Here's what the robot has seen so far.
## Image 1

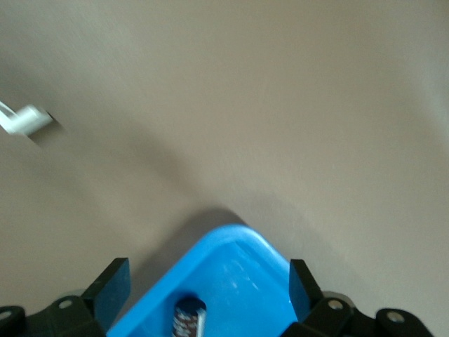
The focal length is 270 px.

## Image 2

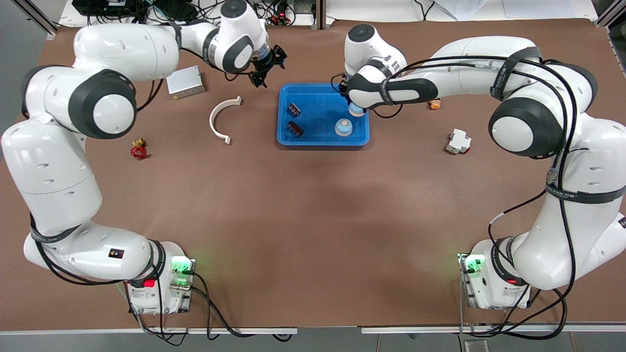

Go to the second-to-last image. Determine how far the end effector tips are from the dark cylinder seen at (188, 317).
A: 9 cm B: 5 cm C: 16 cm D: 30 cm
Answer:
A
